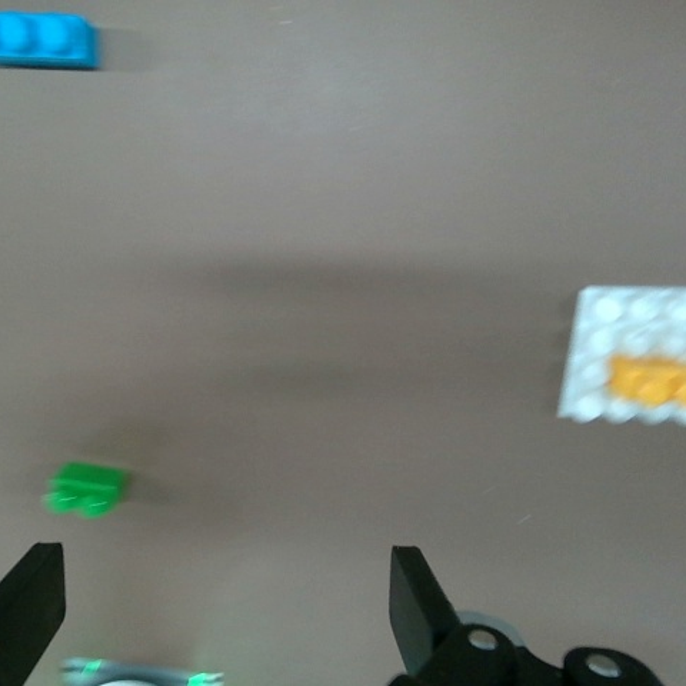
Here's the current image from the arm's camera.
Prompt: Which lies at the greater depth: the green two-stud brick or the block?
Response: green two-stud brick

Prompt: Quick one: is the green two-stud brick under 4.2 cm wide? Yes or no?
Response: no

